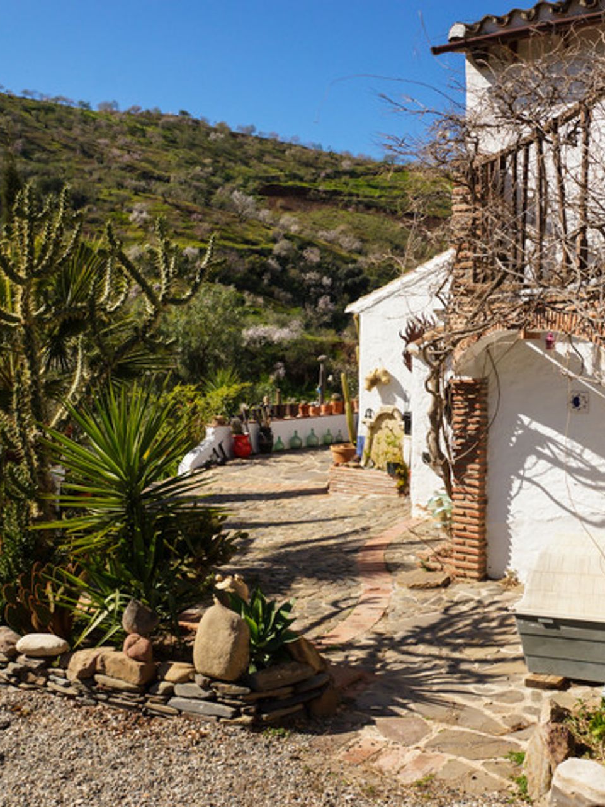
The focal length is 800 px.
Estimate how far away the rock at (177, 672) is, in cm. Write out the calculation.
Endpoints: (158, 672), (195, 673)
Physical span ~ 27.6 cm
Span in pixels = sqrt((195 - 158)**2 + (673 - 672)**2) = 37 px
Depth = focal length * physical span / span in pixels = 800 * 27.6 / 37 = 596.8 cm
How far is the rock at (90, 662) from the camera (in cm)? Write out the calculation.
Endpoints: (71, 655), (114, 650)
Physical span ~ 33.9 cm
Span in pixels = sqrt((114 - 71)**2 + (655 - 650)**2) = 43 px
Depth = focal length * physical span / span in pixels = 800 * 33.9 / 43 = 630.7 cm
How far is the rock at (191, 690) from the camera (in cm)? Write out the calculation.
Endpoints: (173, 688), (213, 691)
Physical span ~ 29.9 cm
Span in pixels = sqrt((213 - 173)**2 + (691 - 688)**2) = 40 px
Depth = focal length * physical span / span in pixels = 800 * 29.9 / 40 = 598.0 cm
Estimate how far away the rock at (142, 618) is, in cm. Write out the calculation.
Endpoints: (140, 600), (140, 636)
Physical span ~ 28.0 cm
Span in pixels = 636 - 600 = 36 px
Depth = focal length * physical span / span in pixels = 800 * 28.0 / 36 = 622.2 cm
